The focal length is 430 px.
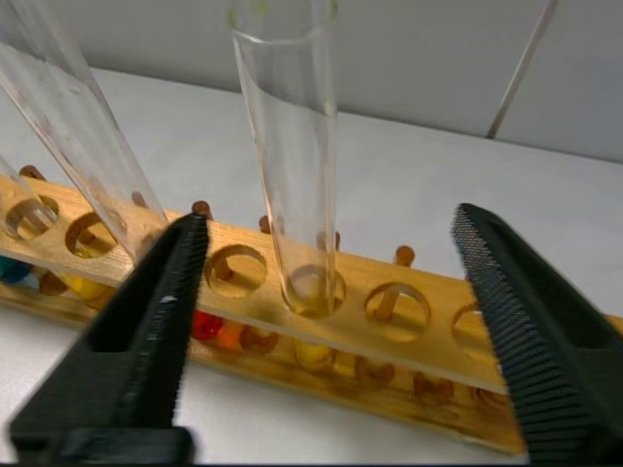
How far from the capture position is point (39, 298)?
229 mm

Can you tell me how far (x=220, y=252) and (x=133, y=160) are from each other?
50 mm

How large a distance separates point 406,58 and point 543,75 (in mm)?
87

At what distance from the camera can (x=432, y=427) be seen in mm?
198

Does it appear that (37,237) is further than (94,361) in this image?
Yes

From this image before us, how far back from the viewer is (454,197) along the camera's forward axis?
29.3 cm

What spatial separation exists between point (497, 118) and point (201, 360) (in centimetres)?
25.8

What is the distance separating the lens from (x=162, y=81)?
36.2 centimetres

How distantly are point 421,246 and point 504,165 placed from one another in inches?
3.94

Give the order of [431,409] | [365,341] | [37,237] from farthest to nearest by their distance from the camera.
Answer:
[431,409] > [37,237] > [365,341]

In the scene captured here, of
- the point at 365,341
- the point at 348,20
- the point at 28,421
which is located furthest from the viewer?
the point at 348,20

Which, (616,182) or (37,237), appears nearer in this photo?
(37,237)

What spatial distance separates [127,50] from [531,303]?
0.375m

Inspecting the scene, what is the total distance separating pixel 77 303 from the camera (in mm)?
227

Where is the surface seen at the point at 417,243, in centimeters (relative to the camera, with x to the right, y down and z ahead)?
(6.6, 0.6, 26.9)

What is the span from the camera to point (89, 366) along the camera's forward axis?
0.241 feet

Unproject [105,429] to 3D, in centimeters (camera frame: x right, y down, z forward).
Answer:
(-3.1, 3.0, 6.3)

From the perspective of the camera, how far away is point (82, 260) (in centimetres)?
15.9

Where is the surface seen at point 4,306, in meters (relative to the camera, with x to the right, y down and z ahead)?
(-0.179, 0.042, 0.241)

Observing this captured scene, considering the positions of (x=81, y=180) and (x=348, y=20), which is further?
(x=348, y=20)

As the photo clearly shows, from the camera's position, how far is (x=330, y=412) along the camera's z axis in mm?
211

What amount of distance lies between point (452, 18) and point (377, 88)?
71mm

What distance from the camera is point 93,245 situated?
0.173m
